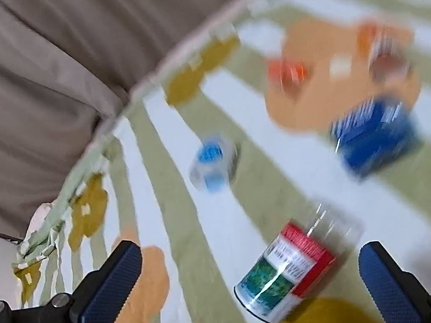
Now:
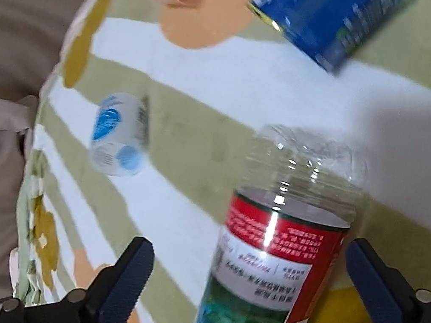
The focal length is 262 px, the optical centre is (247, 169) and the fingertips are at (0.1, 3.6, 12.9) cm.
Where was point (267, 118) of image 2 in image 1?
[316, 191]
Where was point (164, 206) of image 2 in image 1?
[230, 222]
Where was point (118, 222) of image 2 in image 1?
[183, 222]
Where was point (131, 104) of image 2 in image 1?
[229, 148]
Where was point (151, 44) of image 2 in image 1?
[254, 111]
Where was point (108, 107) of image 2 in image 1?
[214, 143]
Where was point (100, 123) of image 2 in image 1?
[206, 152]
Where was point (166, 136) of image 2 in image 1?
[248, 178]
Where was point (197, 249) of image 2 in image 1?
[247, 253]
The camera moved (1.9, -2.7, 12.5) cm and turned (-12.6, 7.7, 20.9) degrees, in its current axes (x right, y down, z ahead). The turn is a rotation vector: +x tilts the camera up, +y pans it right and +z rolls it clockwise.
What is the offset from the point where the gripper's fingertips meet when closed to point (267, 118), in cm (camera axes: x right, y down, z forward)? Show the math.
In image 1: (316, 191)
Lens distortion: small
Without the rotation = (316, 191) rotated by (12.6, -7.7, -20.9) degrees = (274, 115)
Parallax in x = 274 - 267 = 7 px, too small to triangulate
Depth ≈ 17.6 cm
Right of the camera = (x - centre x) · depth / focal length = (267 - 247) · 17.6 / 262 = 1.3 cm
Down from the camera = (y - centre y) · depth / focal length = (118 - 169) · 17.6 / 262 = -3.4 cm
From the fingertips = (right, down, depth) - fingertips = (1.3, -3.4, 17.6) - (0.1, 3.6, 12.9) = (1.2, -7.0, 4.7) cm
Between the fingers? no
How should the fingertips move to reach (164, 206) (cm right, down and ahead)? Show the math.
In image 1: (230, 222)
Lens distortion: too large to triangulate
Depth ≈ 23.3 cm
Right of the camera ≈ -7.8 cm
Down from the camera ≈ 3.4 cm
From the fingertips = (right, down, depth) - fingertips = (-7.8, 3.4, 23.3) - (0.1, 3.6, 12.9) = (-7.9, -0.2, 10.4) cm
Between the fingers? no
